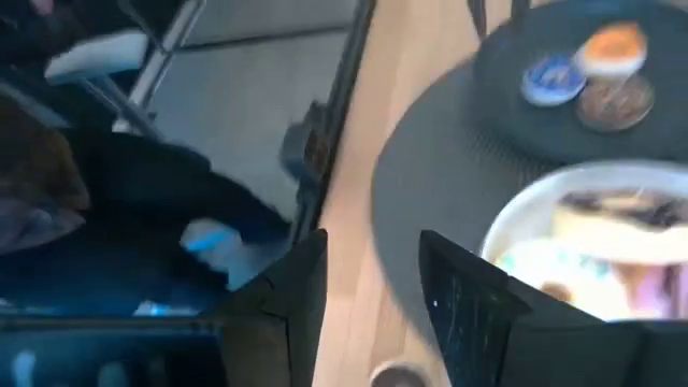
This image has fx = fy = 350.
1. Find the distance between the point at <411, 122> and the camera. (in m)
Depth: 0.363 m.
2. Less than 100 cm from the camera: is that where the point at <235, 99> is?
No.
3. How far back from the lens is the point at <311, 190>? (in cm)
Around 35.4 cm.
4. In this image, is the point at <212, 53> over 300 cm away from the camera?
No.
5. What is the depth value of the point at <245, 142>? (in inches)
About 66.6 in.
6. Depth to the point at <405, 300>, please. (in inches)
I'd estimate 11.1 in.
